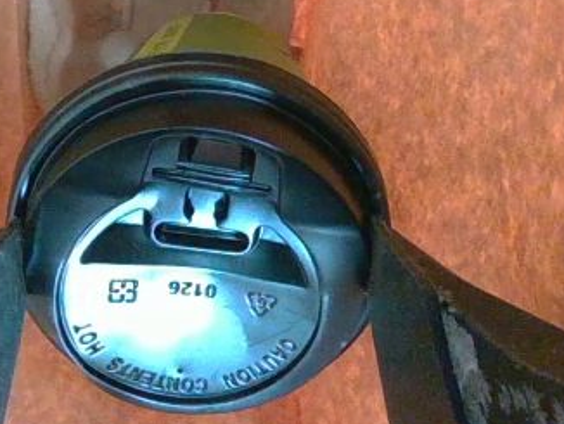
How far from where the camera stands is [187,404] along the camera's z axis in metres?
0.148

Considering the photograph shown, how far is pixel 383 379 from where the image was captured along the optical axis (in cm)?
12.9

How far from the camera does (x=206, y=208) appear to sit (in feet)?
0.436

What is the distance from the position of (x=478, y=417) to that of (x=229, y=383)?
0.074m

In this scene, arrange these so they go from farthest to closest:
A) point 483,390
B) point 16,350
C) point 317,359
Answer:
point 317,359, point 16,350, point 483,390

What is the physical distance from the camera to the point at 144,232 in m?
0.132

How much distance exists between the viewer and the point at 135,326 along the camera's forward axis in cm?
13.9

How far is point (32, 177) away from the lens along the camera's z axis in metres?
0.135

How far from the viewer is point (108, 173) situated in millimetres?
128

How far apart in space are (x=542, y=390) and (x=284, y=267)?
0.251 feet

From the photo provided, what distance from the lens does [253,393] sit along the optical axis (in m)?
0.149

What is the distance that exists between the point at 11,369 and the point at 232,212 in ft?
0.166

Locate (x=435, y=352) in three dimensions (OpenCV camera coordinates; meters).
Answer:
(0.021, 0.019, 0.098)

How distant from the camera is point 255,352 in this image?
14.5 cm

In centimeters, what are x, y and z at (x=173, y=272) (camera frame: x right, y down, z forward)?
(-2.2, 1.2, 13.6)

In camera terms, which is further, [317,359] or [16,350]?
[317,359]

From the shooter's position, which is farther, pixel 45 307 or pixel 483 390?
pixel 45 307

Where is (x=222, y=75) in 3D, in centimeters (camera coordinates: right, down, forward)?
(-1.2, -2.8, 13.5)

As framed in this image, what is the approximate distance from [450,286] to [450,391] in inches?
0.73

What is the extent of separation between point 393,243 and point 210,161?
0.124ft

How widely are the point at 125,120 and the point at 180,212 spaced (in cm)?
2.1

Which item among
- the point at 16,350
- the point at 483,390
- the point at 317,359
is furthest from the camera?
the point at 317,359
